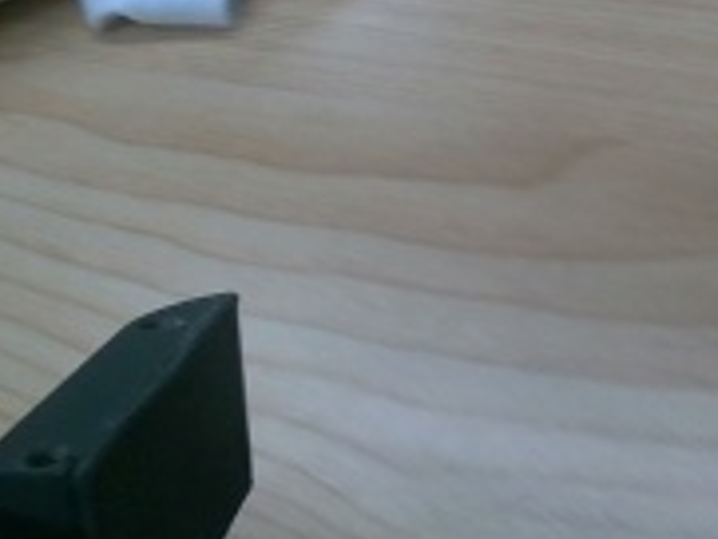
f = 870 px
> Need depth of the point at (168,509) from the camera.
In this image, the depth of the point at (168,509) is roughly 80 mm.
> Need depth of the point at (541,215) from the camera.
In this image, the depth of the point at (541,215) is roughly 143 mm.
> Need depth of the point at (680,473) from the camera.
In this image, the depth of the point at (680,473) is roughly 112 mm.
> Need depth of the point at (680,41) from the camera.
In this image, the depth of the point at (680,41) is roughly 156 mm.
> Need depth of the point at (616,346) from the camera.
In this image, the depth of the point at (616,346) is roughly 126 mm.
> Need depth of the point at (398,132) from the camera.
In this image, the depth of the point at (398,132) is roughly 164 mm.
